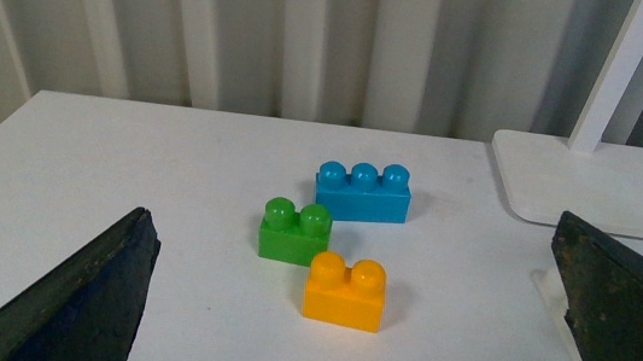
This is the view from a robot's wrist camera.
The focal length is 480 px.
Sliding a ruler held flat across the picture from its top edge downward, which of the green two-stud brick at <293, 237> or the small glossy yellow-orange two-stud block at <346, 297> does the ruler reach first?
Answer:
the green two-stud brick
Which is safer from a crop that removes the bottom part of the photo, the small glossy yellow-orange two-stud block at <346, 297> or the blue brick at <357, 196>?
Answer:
the blue brick
